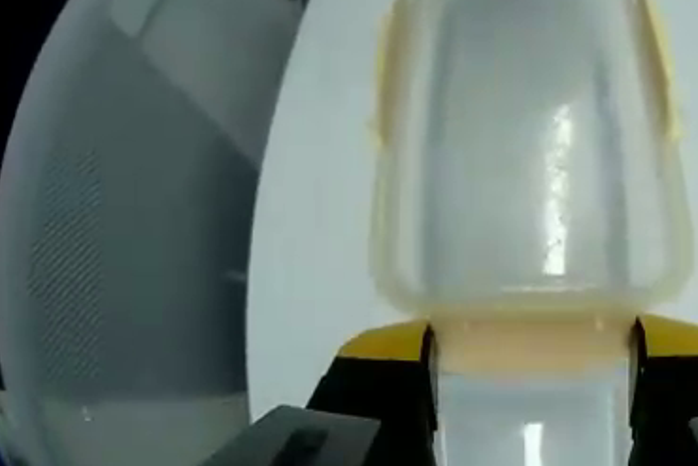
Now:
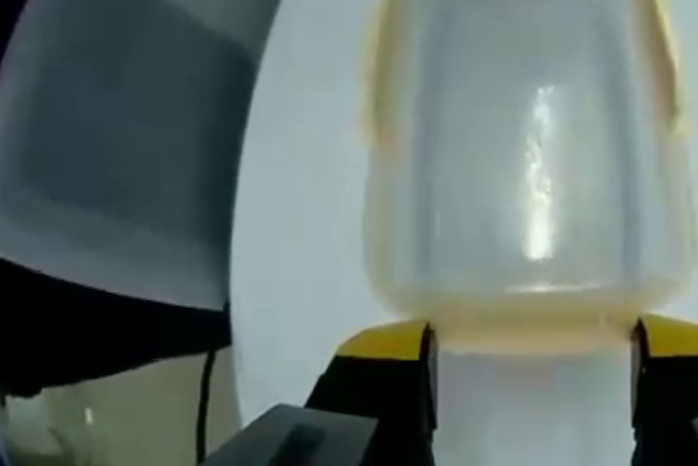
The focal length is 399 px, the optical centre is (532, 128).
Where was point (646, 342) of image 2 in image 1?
on the gripper
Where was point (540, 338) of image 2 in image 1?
moved
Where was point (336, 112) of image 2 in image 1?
hidden
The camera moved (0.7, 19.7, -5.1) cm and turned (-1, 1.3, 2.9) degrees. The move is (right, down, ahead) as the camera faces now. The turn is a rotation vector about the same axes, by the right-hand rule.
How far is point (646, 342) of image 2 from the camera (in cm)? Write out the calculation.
Same point in image 1: it moves with the camera, so can't triangulate
Depth: about 8.7 cm
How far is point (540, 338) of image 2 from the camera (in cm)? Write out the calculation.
Same point in image 1: it moved, so can't triangulate
Depth: about 11.1 cm
